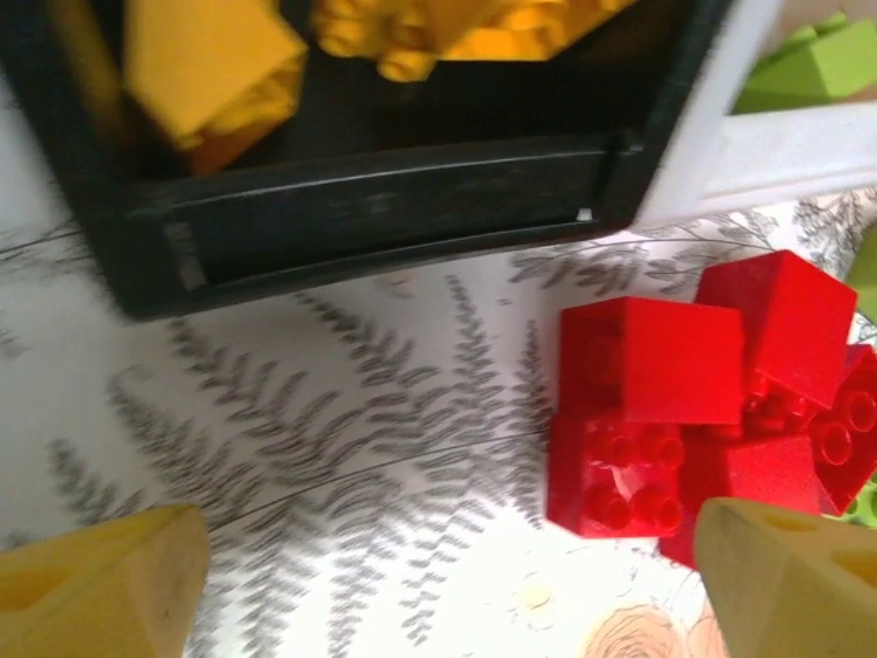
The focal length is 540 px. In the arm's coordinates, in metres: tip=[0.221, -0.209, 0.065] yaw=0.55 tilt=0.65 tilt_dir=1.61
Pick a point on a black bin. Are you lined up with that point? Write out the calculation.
Black bin: at (384, 192)
Going straight down, the gripper lands at: (384, 479)
Error right in the image ≈ -0.009 m
Error up in the image ≈ 0.063 m
Image right, in the arm's axes = (cos(yaw), sin(yaw)) = (cos(0.55), sin(0.55)) = (0.853, 0.523)
Image up, in the arm's axes = (-sin(yaw), cos(yaw)) = (-0.523, 0.853)
Move = error right × image right + error up × image up = -0.009 × (0.853, 0.523) + 0.063 × (-0.523, 0.853) = (-0.041, 0.049) m
Target = tip + move = (0.221, -0.209) + (-0.041, 0.049) = (0.180, -0.160) m
Distance to move = √((-0.041)² + 0.049²) = 0.064 m
Lined up (within 0.02 m)? 0.064 ≥ 0.02, so no
